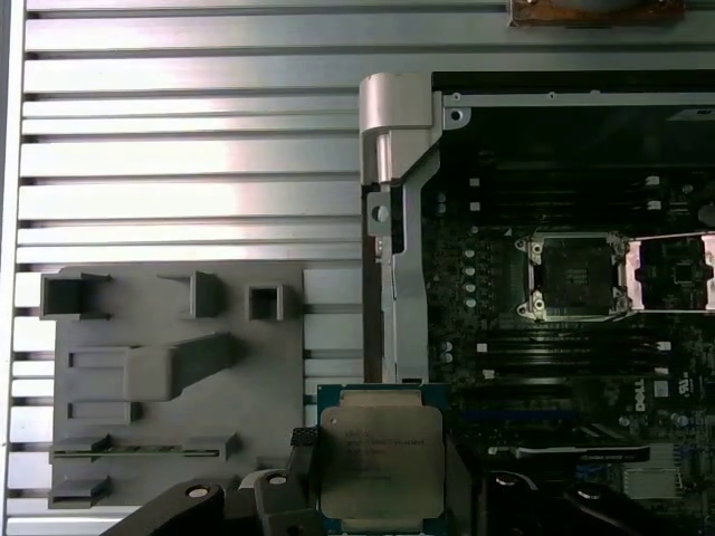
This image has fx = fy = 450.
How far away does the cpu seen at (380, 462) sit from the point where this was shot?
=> 15.0 cm
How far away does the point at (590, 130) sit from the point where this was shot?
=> 27.8 cm
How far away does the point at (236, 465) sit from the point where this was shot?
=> 37.8 cm
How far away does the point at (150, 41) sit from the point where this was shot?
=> 41.2 cm
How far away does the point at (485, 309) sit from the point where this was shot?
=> 37.0 cm
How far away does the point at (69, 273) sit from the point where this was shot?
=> 36.0 cm
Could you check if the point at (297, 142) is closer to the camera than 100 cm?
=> yes
